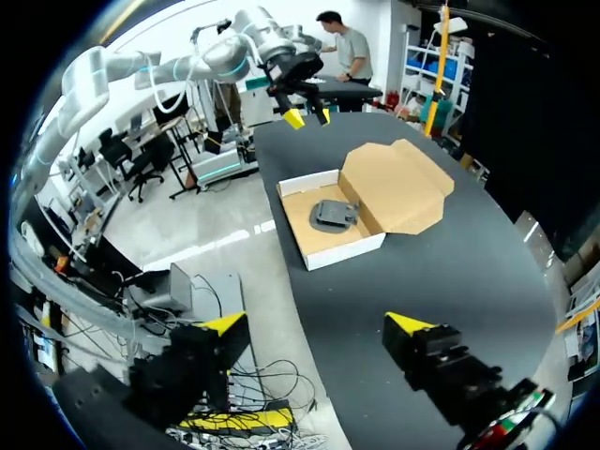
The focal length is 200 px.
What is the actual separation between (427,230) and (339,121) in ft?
1.976

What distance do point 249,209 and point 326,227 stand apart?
1.247 m

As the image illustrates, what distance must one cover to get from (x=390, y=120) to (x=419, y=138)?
0.622 feet

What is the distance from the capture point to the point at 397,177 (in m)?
0.374

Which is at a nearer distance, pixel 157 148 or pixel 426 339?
pixel 426 339

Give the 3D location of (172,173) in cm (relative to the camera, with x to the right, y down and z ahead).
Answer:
(-184.2, -86.3, 196.1)

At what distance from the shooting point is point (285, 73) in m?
0.273

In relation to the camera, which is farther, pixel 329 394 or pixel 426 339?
pixel 329 394

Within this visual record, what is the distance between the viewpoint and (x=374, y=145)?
0.427 metres

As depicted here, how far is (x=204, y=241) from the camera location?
1.317 metres

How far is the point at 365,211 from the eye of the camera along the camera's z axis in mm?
374

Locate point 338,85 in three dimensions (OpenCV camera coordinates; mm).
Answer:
(211, -1290, 1259)

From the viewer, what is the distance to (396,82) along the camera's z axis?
245.9cm

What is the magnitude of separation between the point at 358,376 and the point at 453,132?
3.351 m

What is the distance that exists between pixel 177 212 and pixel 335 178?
172.6cm

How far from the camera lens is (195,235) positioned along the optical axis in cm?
135.4

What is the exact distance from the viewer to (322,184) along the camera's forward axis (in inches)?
17.52

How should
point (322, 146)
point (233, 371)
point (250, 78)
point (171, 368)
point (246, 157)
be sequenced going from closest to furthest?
point (171, 368) → point (322, 146) → point (233, 371) → point (246, 157) → point (250, 78)

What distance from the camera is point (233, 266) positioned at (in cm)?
119.1

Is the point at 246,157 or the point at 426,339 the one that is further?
the point at 246,157

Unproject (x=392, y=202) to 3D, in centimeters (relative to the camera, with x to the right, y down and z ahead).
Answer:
(15.1, -7.2, 35.2)

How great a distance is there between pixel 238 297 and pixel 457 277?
3.237 feet

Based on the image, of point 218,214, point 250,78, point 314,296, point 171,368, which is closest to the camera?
point 171,368
